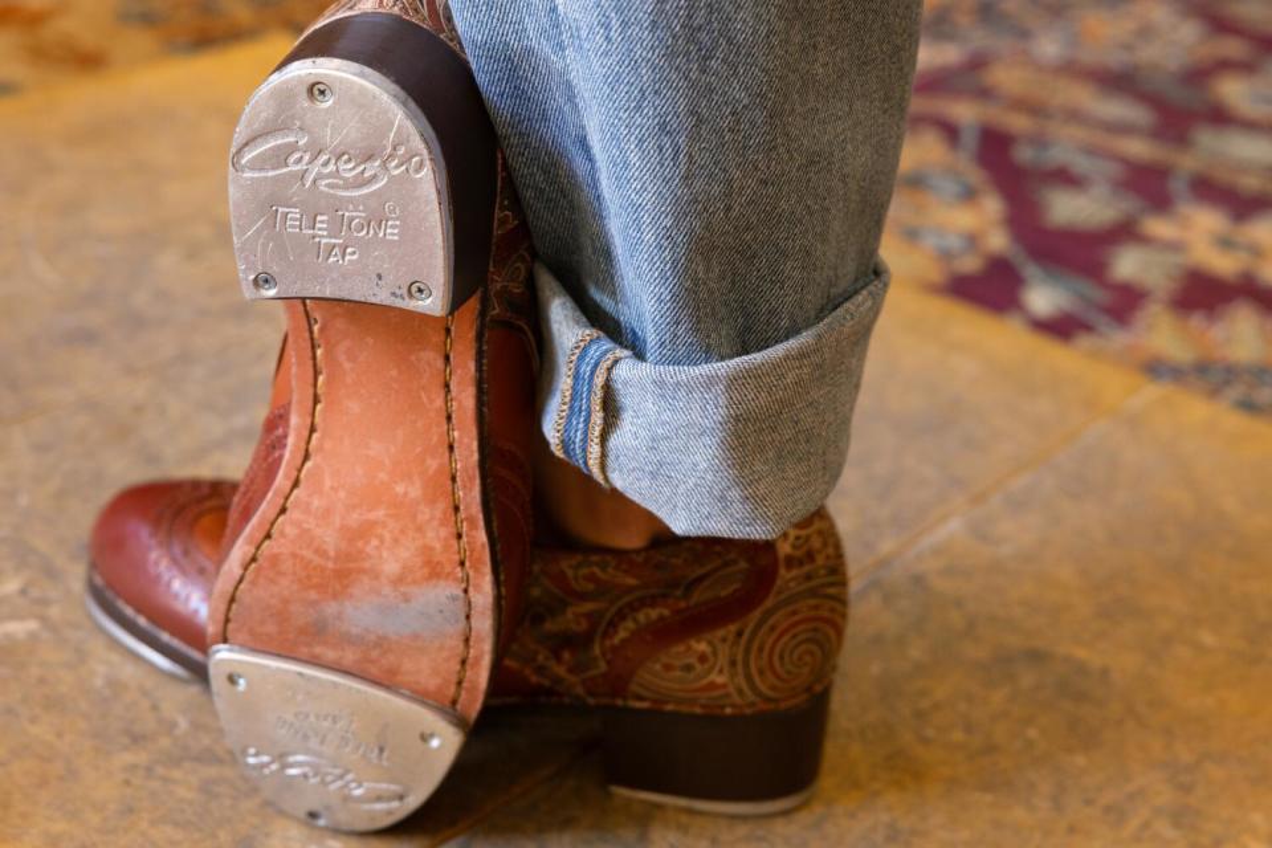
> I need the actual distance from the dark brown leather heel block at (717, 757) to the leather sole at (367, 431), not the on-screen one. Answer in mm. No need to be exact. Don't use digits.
one hundred sixty-four millimetres
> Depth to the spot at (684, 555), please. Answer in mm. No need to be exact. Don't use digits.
six hundred forty-three millimetres
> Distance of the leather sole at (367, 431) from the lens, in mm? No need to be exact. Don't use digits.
five hundred ninety-one millimetres
